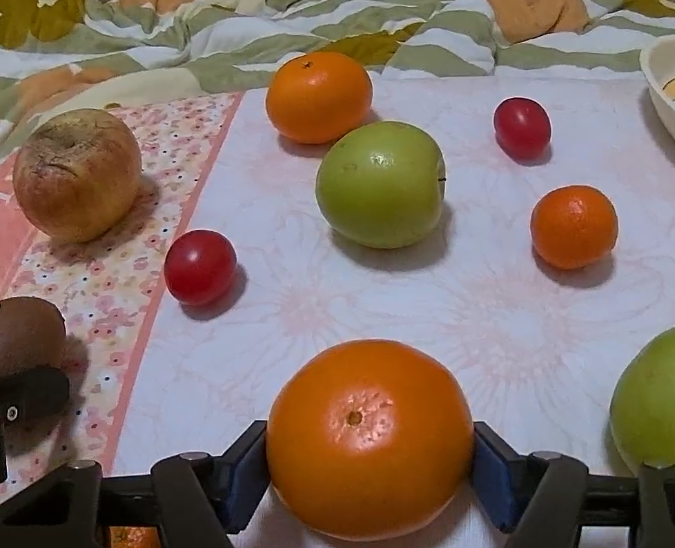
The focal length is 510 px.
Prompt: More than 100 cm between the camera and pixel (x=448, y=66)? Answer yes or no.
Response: no

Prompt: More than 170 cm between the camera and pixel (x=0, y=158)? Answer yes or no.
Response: no

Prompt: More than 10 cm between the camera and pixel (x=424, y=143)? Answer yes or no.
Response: yes

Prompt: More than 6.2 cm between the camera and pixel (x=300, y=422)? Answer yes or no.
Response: yes

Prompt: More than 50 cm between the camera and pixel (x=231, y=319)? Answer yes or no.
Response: no

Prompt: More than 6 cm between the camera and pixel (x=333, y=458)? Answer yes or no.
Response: yes

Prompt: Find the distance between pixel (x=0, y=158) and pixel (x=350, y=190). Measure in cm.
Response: 77.5 cm

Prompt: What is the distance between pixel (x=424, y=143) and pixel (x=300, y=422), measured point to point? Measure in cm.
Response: 12.9 cm

